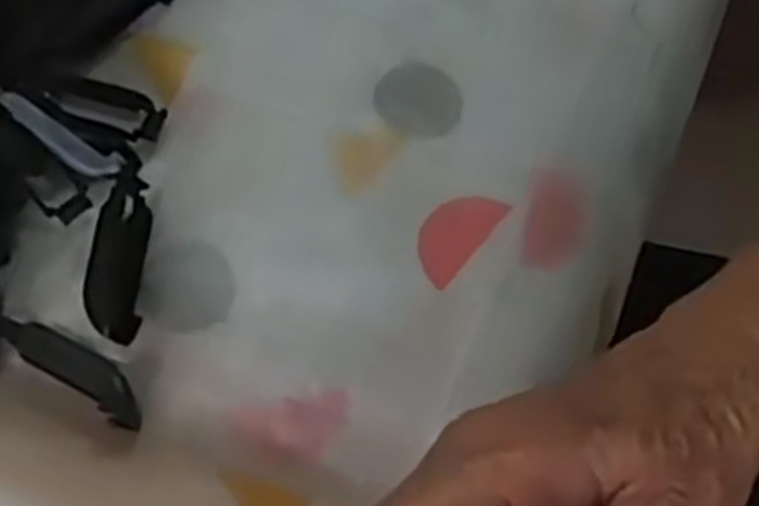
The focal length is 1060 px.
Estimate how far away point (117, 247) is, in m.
0.346
